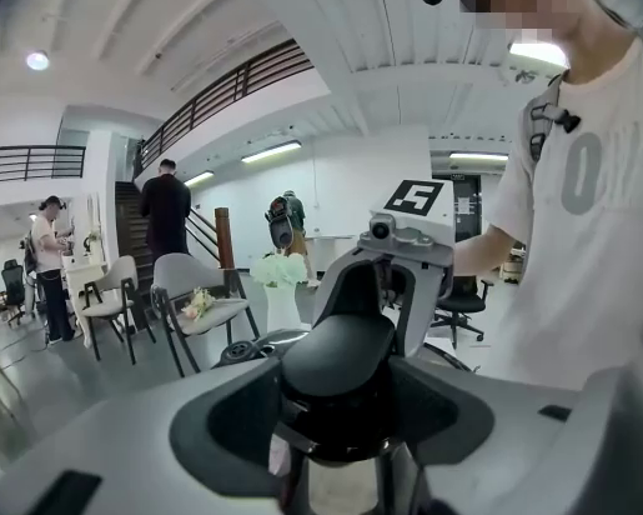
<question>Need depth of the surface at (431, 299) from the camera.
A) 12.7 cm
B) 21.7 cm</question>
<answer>A)</answer>
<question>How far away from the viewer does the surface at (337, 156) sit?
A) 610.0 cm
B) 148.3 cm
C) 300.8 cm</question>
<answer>C)</answer>
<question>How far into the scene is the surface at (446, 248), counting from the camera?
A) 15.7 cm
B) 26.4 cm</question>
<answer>A)</answer>
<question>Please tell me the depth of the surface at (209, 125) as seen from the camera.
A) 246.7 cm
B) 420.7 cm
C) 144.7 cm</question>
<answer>A)</answer>
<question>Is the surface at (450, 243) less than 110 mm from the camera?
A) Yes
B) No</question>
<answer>B)</answer>
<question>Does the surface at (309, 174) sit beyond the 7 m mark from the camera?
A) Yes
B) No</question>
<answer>B)</answer>
